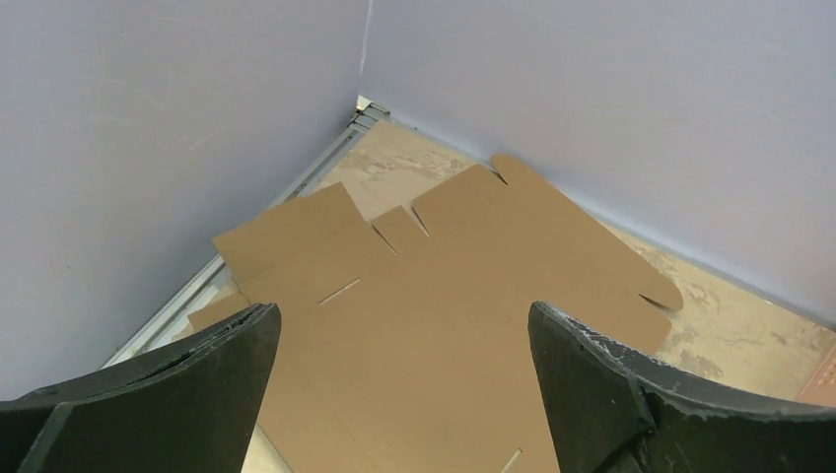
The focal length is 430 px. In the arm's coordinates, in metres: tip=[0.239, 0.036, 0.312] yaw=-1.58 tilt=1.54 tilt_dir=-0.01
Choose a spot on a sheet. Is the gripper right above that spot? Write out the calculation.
Sheet: at (463, 256)
Going straight down, the gripper lands: below the picture
Offset right in the picture ≈ 0.134 m
Offset up in the picture ≈ 0.279 m
Picture right, in the arm's axes = (cos(yaw), sin(yaw)) = (cos(-1.58), sin(-1.58)) = (-0.009, -1.000)
Picture up, in the arm's axes = (-sin(yaw), cos(yaw)) = (1.000, -0.009)
Move = offset right * picture right + offset up * picture up = 0.134 * (-0.009, -1.000) + 0.279 * (1.000, -0.009) = (0.278, -0.137) m
Goal = tip + move = (0.239, 0.036) + (0.278, -0.137) = (0.517, -0.101) m
Distance to move = sqrt(0.278^2 + (-0.137)^2) = 0.310 m
Lined up (within 0.02 m)? 0.310 >= 0.02, so no
